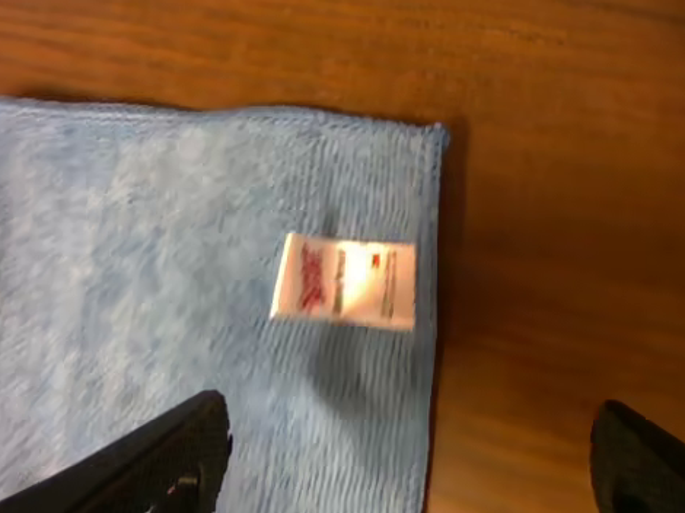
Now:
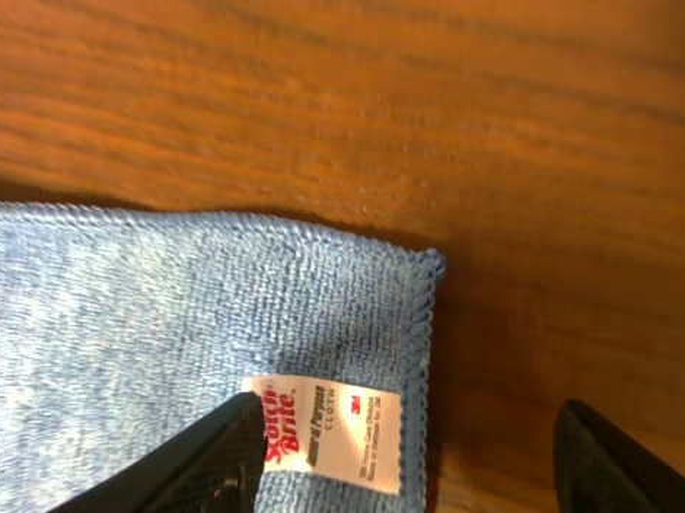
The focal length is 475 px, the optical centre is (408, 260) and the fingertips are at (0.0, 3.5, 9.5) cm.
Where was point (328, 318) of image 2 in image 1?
[350, 188]
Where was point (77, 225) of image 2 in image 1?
[127, 123]
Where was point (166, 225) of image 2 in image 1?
[205, 119]
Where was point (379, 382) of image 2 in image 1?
[395, 236]
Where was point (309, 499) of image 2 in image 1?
[334, 343]
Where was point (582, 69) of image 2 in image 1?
out of view
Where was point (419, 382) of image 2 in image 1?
[429, 232]
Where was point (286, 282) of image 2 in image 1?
[313, 161]
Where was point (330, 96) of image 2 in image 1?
[346, 6]
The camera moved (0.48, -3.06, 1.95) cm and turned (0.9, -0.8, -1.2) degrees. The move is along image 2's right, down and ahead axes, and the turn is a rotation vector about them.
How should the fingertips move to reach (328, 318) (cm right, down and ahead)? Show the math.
Same point in image 1: (350, 188)
Lens distortion: small
Without the rotation = (350, 188) rotated by (-0.9, 0.8, 1.2) degrees = (358, 195)
Parallax in y = 195 − 318 = -123 px
Pixels from centre = 195 − 260 = -65 px
Depth = (focal length × move down − pixels from centre × move ahead) / parallax = (475 × (-3.06) − (-65) × 1.95) / (-123) = (-1453.5 − (-126.75)) / (-123) = -1326.75 / (-123) = 10.8 cm
Right of the camera = (x − centre x) × depth / focal length = (328 − 408) × 10.8 / 475 = -1.8 cm
Down from the camera = (y − centre y) × depth / focal length = (318 − 260) × 10.8 / 475 = 1.3 cm
Offset = (right, down, depth) − fingertips = (-1.8, 1.3, 10.8) − (0.0, 3.5, 9.5) = (-1.8, -2.2, 1.3) cm
Is that point where the fingertips would close? no
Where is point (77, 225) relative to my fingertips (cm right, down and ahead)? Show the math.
Same point in image 1: (127, 123)
Lens distortion: small
Without the rotation = (127, 123) rotated by (-0.9, 0.8, 1.2) degrees = (140, 126)
Parallax in y = 126 − 225 = -99 px
Pixels from centre = 126 − 260 = -134 px
Depth = (focal length × move down − pixels from centre × move ahead) / parallax = (475 × (-3.06) − (-134) × 1.95) / (-99) = (-1453.5 − (-261.3)) / (-99) = -1192.2 / (-99) = 12.0 cm
Right of the camera = (x − centre x) × depth / focal length = (77 − 408) × 12.0 / 475 = -8.4 cm
Down from the camera = (y − centre y) × depth / focal length = (225 − 260) × 12.0 / 475 = -0.9 cm
Offset = (right, down, depth) − fingertips = (-8.4, -0.9, 12.0) − (0.0, 3.5, 9.5) = (-8.4, -4.4, 2.5) cm
Is that point where the fingertips would close? no
